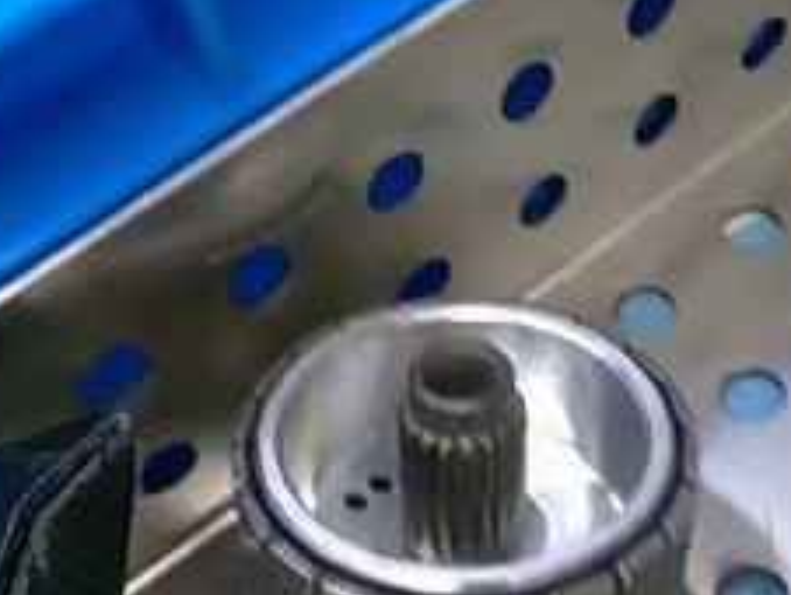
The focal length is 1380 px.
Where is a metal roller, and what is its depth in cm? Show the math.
Position in the image: (467, 491)
Edge pixels: (250, 547), (684, 547)
Size in pixels = 684 - 250 = 434 px
True size: about 3.1 cm
Depth = focal length * true size / size in pixels = 1380 * 3.1 / 434 = 9.9 cm
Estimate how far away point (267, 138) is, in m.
0.108
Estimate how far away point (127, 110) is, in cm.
10.9
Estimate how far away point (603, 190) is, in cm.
14.1
